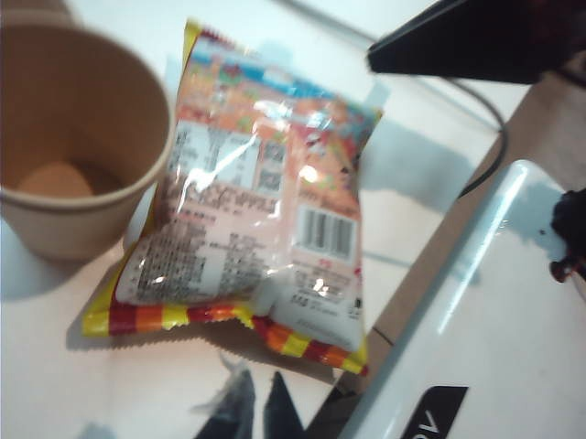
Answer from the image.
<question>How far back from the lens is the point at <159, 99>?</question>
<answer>The depth is 6.4 inches.</answer>
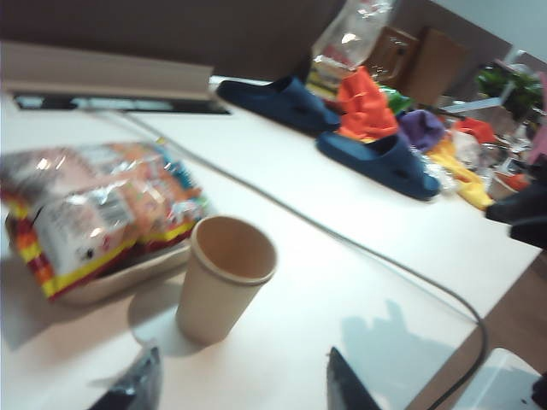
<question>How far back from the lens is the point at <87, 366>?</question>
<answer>The depth is 11.5 inches.</answer>
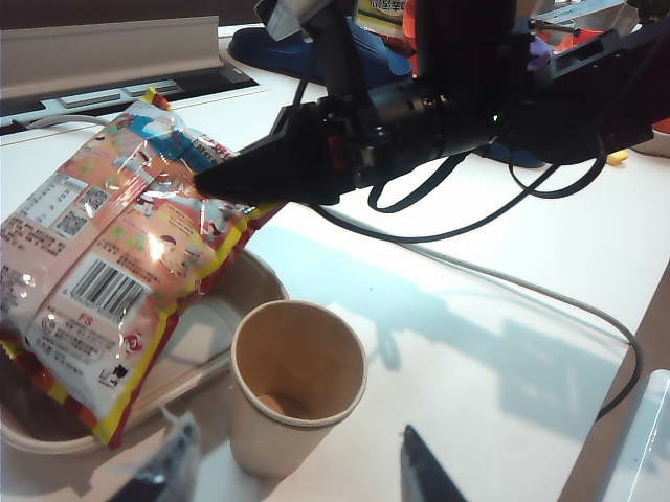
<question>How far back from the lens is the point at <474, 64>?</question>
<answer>The depth is 11.1 inches.</answer>
